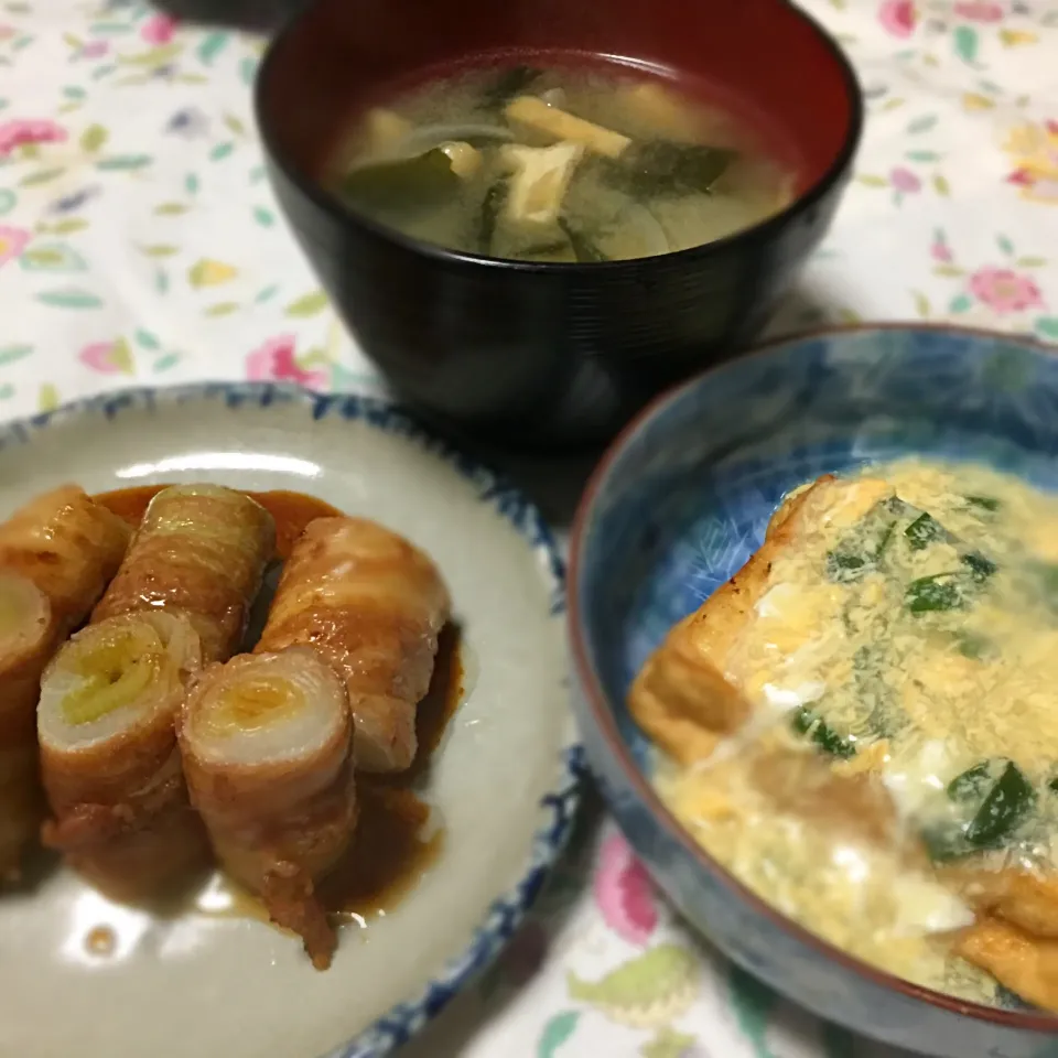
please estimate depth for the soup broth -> 314 millimetres
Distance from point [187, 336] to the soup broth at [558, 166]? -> 94 millimetres
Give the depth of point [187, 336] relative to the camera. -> 358 millimetres
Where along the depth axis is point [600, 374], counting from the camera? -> 284 millimetres
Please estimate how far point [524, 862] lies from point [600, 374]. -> 83 millimetres
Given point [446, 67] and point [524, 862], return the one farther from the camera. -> point [446, 67]
